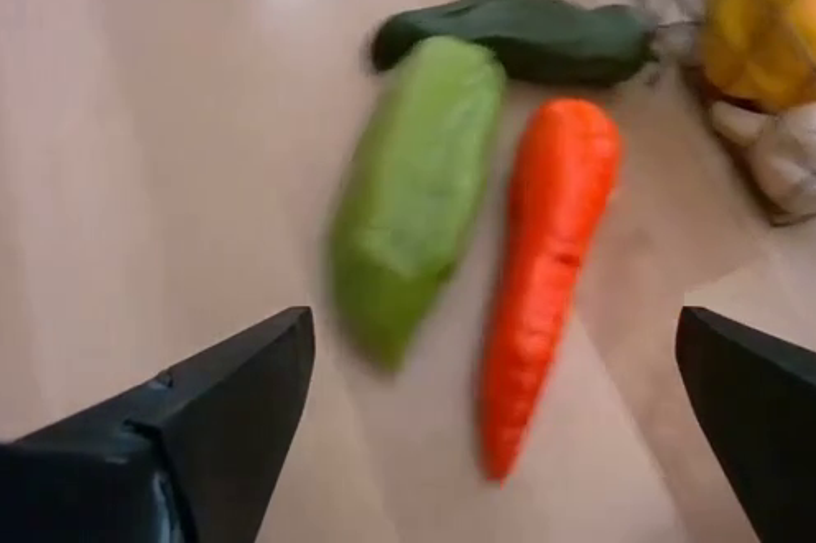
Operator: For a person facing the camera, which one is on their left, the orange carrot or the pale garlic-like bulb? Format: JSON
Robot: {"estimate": "the pale garlic-like bulb"}
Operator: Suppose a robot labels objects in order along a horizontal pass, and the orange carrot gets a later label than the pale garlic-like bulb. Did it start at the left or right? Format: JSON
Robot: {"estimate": "right"}
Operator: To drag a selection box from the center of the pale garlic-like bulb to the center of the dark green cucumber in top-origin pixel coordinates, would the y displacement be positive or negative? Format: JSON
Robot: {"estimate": "negative"}
